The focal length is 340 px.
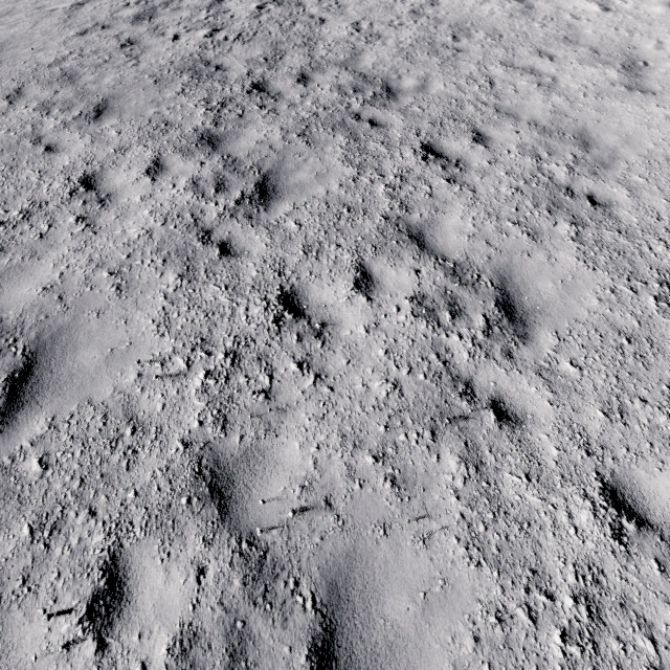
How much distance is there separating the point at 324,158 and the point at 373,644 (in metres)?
6.51

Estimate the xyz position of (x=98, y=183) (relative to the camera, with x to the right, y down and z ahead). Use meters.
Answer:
(-3.79, -2.43, 5.38)

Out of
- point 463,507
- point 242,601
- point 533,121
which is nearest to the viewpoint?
point 242,601

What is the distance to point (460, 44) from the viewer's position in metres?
8.50

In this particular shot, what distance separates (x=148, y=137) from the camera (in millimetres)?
6082

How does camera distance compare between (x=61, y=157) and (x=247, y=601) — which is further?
(x=61, y=157)

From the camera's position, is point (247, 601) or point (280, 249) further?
point (280, 249)

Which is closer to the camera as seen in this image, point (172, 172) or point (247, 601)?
point (247, 601)

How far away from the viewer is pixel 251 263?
15.3ft

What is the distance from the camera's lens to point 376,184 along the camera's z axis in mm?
5605

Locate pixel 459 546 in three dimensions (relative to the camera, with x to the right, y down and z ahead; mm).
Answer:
(1154, 1973, 3117)

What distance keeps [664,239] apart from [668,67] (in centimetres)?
587

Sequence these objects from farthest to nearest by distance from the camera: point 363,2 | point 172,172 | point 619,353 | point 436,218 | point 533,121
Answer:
point 363,2, point 533,121, point 172,172, point 436,218, point 619,353

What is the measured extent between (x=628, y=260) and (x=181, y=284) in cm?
626

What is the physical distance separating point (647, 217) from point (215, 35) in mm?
10617

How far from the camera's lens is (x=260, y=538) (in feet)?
10.1

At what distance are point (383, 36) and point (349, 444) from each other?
10516 mm

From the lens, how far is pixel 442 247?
192 inches

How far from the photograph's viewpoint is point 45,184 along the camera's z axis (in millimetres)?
5340

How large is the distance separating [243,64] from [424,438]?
9.09 meters

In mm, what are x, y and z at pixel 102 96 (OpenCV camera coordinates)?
(-4740, -4846, 6816)

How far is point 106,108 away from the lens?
6578mm

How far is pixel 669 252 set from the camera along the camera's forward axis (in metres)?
4.84
